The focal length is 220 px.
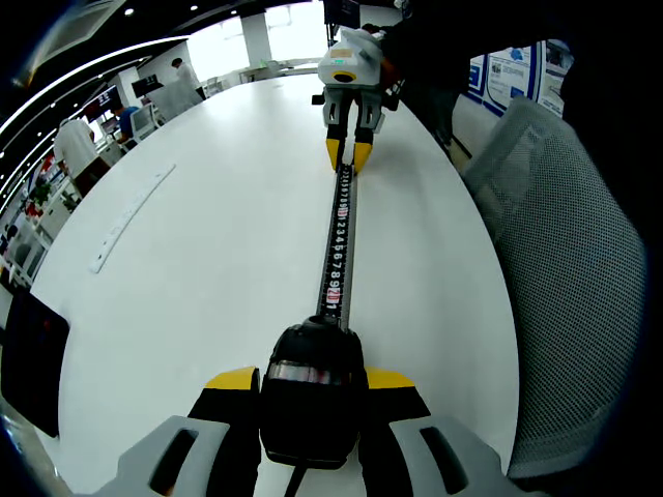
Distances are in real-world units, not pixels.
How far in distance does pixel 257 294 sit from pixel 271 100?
0.76 meters

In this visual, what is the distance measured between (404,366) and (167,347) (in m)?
0.22

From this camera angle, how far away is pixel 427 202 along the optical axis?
253 millimetres

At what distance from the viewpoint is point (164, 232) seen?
261 mm

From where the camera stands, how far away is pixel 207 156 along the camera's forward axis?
38.8 centimetres

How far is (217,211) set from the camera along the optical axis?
0.27 metres

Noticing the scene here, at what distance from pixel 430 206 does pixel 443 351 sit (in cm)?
17.8

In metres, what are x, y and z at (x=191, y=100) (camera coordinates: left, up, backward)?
(1.173, 1.459, -1.340)

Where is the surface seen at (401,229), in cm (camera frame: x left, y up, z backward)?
(-9.0, 3.5, -23.0)

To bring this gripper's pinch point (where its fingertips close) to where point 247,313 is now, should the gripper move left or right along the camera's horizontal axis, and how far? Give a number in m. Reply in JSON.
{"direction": "left", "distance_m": 0.069}

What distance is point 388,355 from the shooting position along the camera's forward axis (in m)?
0.16

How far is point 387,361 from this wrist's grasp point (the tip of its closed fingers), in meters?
0.07

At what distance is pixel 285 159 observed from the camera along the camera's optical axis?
0.33 metres

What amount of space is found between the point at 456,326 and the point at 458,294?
0.03m

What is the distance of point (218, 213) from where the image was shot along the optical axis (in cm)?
26.8

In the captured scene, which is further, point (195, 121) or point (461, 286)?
point (195, 121)

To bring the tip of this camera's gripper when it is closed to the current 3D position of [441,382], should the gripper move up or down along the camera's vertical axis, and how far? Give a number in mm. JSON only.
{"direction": "down", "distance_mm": 40}

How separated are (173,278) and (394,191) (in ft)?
0.97

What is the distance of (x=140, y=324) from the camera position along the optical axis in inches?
7.13

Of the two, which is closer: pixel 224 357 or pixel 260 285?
pixel 224 357

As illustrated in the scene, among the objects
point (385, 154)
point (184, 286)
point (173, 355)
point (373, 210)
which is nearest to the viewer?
point (173, 355)

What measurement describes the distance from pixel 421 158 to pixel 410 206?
142mm

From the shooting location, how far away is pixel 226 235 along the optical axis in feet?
0.80

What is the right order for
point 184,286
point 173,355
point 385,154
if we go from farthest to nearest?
point 385,154 > point 184,286 > point 173,355

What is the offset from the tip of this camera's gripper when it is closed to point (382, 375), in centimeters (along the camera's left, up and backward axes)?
(-2.7, 0.4, 2.3)

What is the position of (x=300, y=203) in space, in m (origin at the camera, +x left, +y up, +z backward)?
(0.024, 0.071, -0.264)

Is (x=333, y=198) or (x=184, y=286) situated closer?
(x=184, y=286)
